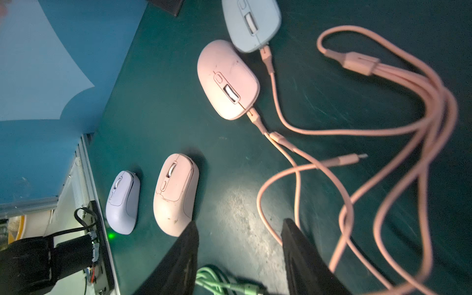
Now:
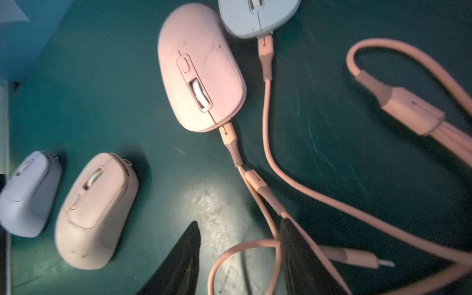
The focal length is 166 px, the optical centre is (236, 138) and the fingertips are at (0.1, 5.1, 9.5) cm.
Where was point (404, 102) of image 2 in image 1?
[353, 59]
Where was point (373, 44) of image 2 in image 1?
[331, 31]
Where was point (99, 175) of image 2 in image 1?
[174, 167]
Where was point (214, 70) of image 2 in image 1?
[237, 76]
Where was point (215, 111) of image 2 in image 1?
[242, 101]
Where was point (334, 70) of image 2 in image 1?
[312, 54]
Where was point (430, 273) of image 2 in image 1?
[398, 152]
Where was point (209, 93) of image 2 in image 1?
[237, 91]
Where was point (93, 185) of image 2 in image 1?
[172, 173]
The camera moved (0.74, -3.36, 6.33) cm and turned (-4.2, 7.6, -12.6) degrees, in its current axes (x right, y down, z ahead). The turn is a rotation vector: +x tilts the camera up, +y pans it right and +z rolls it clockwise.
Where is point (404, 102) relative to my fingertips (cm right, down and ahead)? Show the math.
Match in image 1: (353, 59)
Lens distortion: small
With the camera's turn undone = (353, 59) rotated by (4.2, -7.6, 12.6) degrees = (340, 75)
Shift in x = 340 - 404 = -64 px
Pixels from centre = 340 - 236 = 104 px
Depth = (focal length · move right - pixels from centre · move ahead) / shift = (166 · 0.74 - 104 · 6.33) / (-64) = (122.84 - 658.32) / (-64) = -535.48 / (-64) = 8.4 cm
Right of the camera = (x - centre x) · depth / focal length = (404 - 236) · 8.4 / 166 = 8.5 cm
Down from the camera = (y - centre y) · depth / focal length = (102 - 138) · 8.4 / 166 = -1.8 cm
Offset = (right, down, depth) - fingertips = (8.5, -1.8, 8.4) - (0.1, 5.1, 9.5) = (8.4, -6.9, -1.1) cm
Would closing now pinch that exact spot? no
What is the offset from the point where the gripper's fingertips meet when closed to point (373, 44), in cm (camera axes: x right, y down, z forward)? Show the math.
Match in image 1: (331, 31)
Lens distortion: small
With the camera's turn undone = (331, 31) rotated by (4.2, -7.6, 12.6) degrees = (328, 43)
Shift in x = 328 - 373 = -45 px
Pixels from centre = 328 - 236 = 92 px
Depth = (focal length · move right - pixels from centre · move ahead) / shift = (166 · 0.74 - 92 · 6.33) / (-45) = (122.84 - 582.36) / (-45) = -459.52 / (-45) = 10.2 cm
Right of the camera ≈ 8.5 cm
Down from the camera ≈ -5.4 cm
Offset = (right, down, depth) - fingertips = (8.5, -5.4, 10.2) - (0.1, 5.1, 9.5) = (8.4, -10.5, 0.7) cm
Would closing now pinch that exact spot? no
